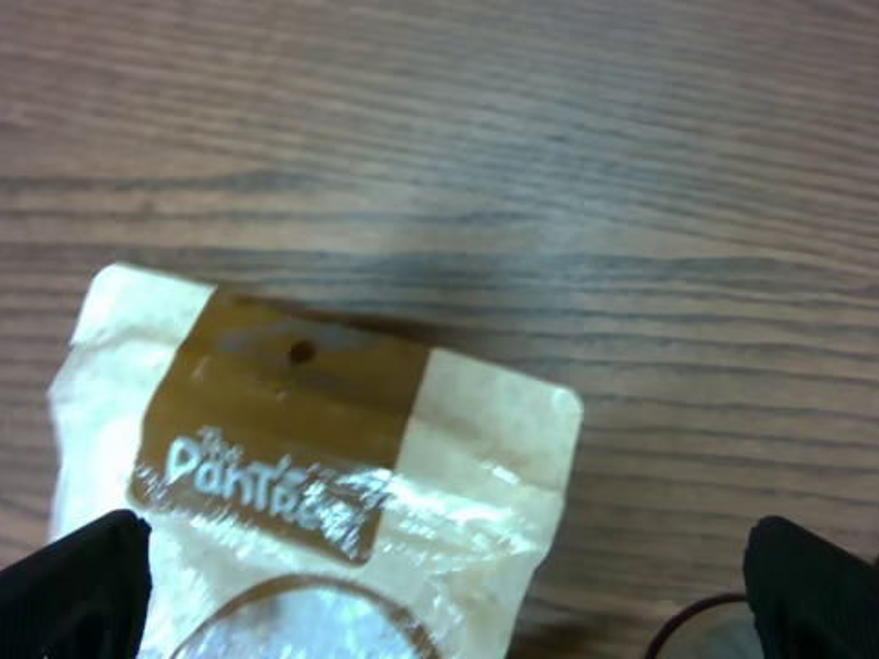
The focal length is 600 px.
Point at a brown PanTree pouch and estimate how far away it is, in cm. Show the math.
Position in the image: (334, 458)
Edge pixels: (56, 437), (531, 569)
Apparent span = √((531 - 56)² + (569 - 437)²) = 493 px
Real span ≈ 13.9 cm
Depth = focal length · real span / apparent span = 600 · 13.9 / 493 = 16.9 cm
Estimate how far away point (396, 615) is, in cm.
16.5
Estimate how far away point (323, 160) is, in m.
0.188
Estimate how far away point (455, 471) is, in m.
0.155
